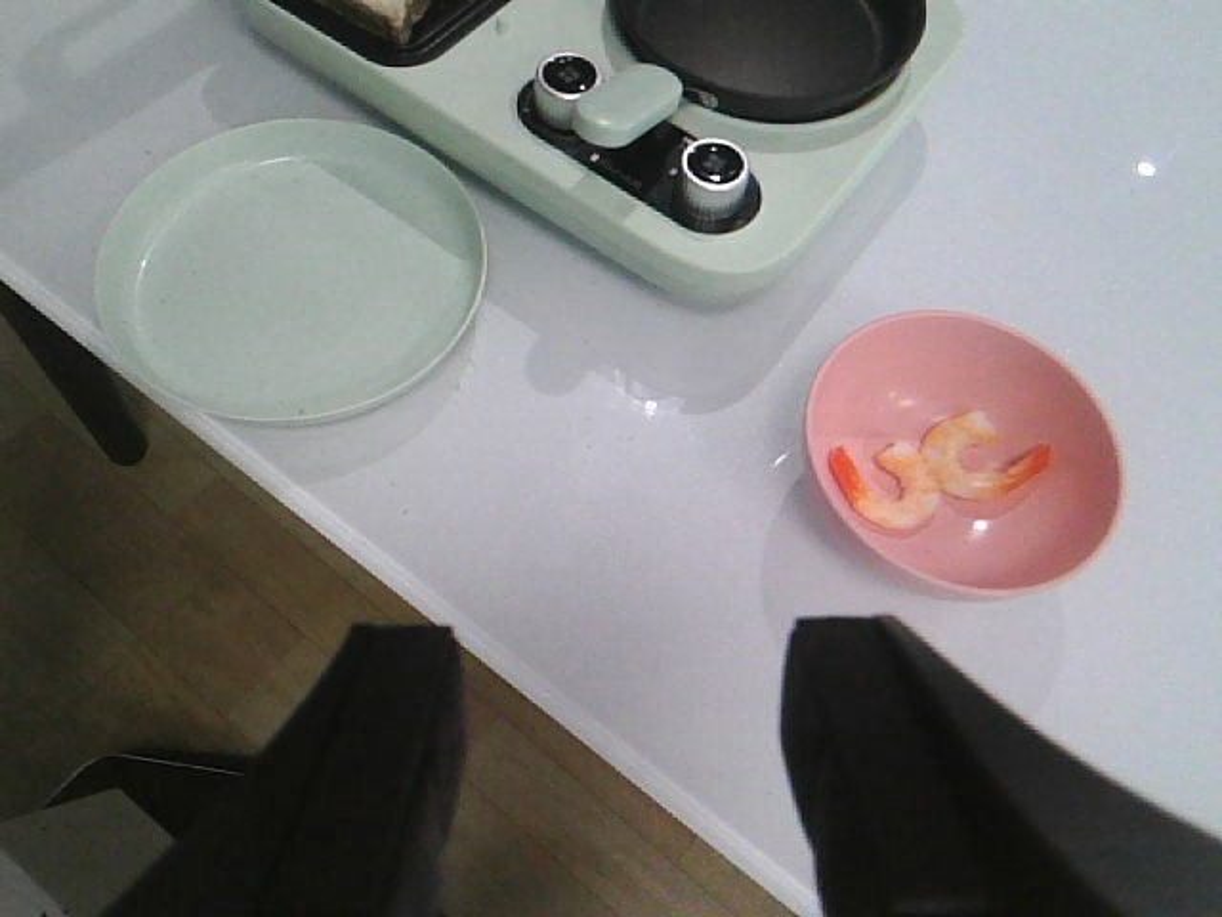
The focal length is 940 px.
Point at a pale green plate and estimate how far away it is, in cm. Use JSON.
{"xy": [291, 272], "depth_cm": 47.4}
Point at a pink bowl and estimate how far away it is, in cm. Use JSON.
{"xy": [909, 371], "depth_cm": 43.9}
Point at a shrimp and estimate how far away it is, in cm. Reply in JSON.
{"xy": [905, 511], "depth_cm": 42.7}
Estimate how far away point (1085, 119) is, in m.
0.574
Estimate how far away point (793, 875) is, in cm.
36.5
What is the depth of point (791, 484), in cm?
44.7
